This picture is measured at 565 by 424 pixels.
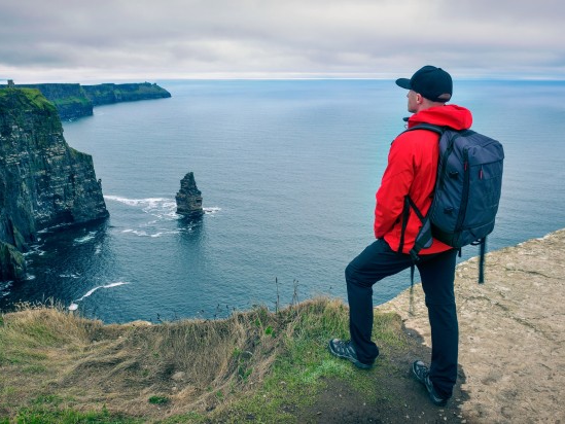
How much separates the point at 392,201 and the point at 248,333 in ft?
12.9

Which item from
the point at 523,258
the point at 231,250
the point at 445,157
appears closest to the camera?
the point at 445,157

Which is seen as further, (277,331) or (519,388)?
(277,331)

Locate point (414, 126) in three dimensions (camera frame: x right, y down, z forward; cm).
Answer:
(155, -101, 551)

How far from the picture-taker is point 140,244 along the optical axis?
62.2 metres

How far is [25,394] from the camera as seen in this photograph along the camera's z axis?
636cm

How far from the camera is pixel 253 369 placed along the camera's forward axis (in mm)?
6878

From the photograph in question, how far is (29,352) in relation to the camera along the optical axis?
25.2 ft

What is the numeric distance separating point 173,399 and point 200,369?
3.41 feet

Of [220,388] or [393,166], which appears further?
[220,388]

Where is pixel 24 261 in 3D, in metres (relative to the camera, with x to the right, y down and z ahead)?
(-30.70, 5.94, 55.00)

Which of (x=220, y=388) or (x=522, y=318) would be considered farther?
(x=522, y=318)

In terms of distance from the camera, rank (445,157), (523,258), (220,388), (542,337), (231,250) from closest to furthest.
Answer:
(445,157), (220,388), (542,337), (523,258), (231,250)

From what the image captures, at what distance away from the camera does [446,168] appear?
16.7 ft

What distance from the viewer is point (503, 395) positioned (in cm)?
639

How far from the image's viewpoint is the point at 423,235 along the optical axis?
5326mm

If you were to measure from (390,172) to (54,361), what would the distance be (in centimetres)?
607

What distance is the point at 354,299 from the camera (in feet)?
20.7

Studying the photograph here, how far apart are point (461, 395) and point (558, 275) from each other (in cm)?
572

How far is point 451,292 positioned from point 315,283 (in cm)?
4218

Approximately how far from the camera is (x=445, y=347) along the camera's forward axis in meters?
6.01

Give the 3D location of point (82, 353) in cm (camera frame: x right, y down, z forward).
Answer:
(-336, 238, 779)

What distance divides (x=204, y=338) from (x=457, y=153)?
18.1ft
